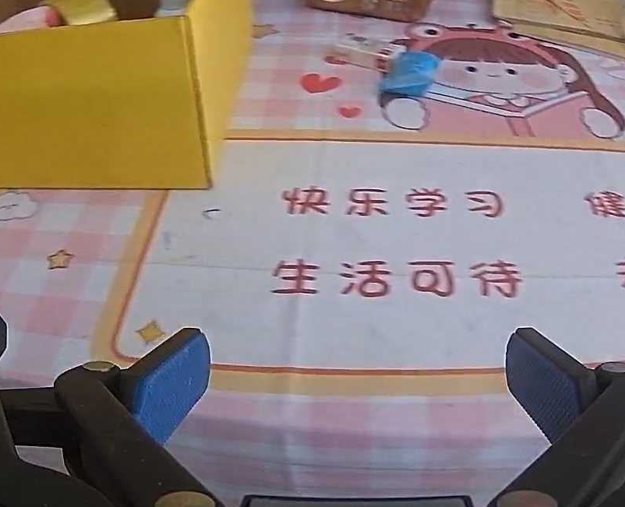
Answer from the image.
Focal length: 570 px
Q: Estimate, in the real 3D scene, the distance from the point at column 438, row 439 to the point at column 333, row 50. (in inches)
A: Around 14.9in
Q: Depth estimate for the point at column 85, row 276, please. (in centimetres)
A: Around 32.0cm
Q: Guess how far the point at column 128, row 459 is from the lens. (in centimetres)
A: Around 6.9cm
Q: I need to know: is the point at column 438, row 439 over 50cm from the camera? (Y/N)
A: N
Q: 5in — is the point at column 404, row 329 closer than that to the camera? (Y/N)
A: N
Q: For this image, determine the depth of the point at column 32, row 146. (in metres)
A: Around 0.348m
